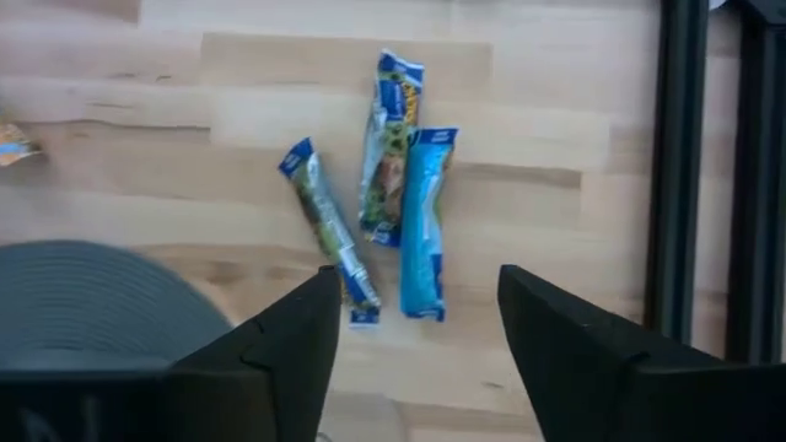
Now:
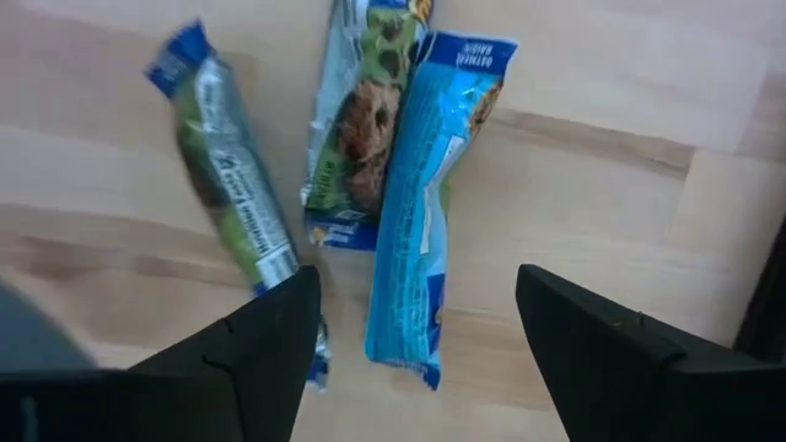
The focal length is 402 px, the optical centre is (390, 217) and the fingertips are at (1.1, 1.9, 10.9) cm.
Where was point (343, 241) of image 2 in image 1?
[382, 241]
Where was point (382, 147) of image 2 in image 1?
[398, 186]
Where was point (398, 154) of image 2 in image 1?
[407, 188]
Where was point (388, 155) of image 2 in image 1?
[402, 190]
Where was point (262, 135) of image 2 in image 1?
[336, 190]
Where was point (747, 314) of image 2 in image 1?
[645, 268]
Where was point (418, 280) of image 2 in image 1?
[424, 255]
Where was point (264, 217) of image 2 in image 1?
[340, 229]
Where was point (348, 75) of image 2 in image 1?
[377, 154]
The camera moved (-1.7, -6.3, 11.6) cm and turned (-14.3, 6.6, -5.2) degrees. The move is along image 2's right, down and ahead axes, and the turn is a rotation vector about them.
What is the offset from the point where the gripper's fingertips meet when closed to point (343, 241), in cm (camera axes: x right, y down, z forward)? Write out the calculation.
In image 1: (382, 241)
Lens distortion: small
Without the rotation = (382, 241) rotated by (14.3, -6.6, 5.2) degrees = (337, 136)
Parallax in y = 136 − 241 = -105 px
Pixels from centre = 136 − 217 = -81 px
Depth = (focal length × move down − pixels from centre × move ahead) / parallax = (402 × (-6.3) − (-81) × 11.6) / (-105) = (-2532.6 − (-939.6)) / (-105) = -1593 / (-105) = 15.2 cm
Right of the camera = (x − centre x) × depth / focal length = (343 − 390) × 15.2 / 402 = -1.8 cm
Down from the camera = (y − centre y) × depth / focal length = (241 − 217) × 15.2 / 402 = 0.9 cm
Offset = (right, down, depth) − fingertips = (-1.8, 0.9, 15.2) − (1.1, 1.9, 10.9) = (-2.9, -1.0, 4.3) cm
Between the fingers? no
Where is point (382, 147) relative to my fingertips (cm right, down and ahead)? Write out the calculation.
In image 1: (398, 186)
Lens distortion: small
Without the rotation = (398, 186) rotated by (14.3, -6.6, 5.2) degrees = (358, 79)
Parallax in y = 79 − 147 = -68 px
Pixels from centre = 79 − 217 = -138 px
Depth = (focal length × move down − pixels from centre × move ahead) / parallax = (402 × (-6.3) − (-138) × 11.6) / (-68) = (-2532.6 − (-1600.8)) / (-68) = -931.8 / (-68) = 13.7 cm
Right of the camera = (x − centre x) × depth / focal length = (382 − 390) × 13.7 / 402 = -0.3 cm
Down from the camera = (y − centre y) × depth / focal length = (147 − 217) × 13.7 / 402 = -2.4 cm
Offset = (right, down, depth) − fingertips = (-0.3, -2.4, 13.7) − (1.1, 1.9, 10.9) = (-1.4, -4.3, 2.8) cm
Between the fingers? no
